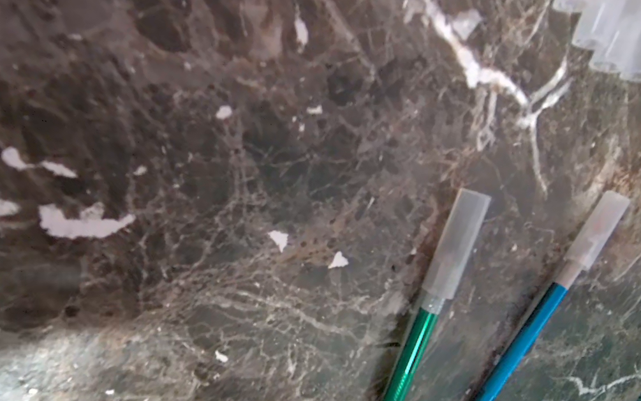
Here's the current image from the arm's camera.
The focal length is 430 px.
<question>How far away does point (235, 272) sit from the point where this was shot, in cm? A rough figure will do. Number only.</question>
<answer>13</answer>
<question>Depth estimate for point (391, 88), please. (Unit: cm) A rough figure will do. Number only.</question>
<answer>15</answer>
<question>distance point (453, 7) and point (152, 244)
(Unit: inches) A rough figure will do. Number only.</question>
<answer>5</answer>
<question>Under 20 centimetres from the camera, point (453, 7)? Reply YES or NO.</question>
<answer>YES.</answer>
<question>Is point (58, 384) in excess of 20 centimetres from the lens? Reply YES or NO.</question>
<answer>NO.</answer>
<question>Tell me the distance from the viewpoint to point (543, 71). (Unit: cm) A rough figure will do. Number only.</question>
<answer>20</answer>
